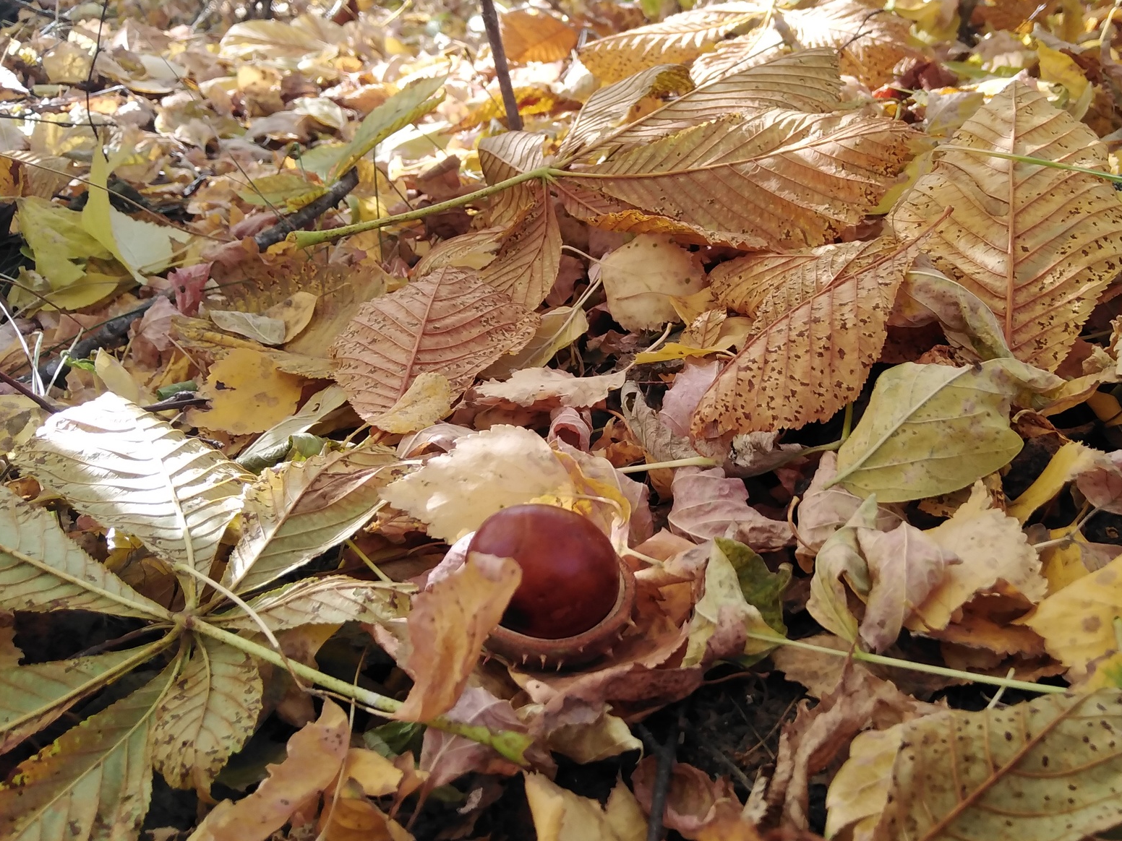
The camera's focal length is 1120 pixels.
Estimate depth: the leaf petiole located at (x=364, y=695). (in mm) approx. 225 mm
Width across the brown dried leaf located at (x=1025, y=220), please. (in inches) approx. 2.2 in
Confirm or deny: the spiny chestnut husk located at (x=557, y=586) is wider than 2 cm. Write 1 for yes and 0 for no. 1
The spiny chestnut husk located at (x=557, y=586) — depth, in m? approx. 0.228 m
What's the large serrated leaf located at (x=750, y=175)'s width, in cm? approx. 4.1 cm
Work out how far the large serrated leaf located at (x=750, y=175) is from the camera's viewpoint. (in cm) approx. 34.9 cm
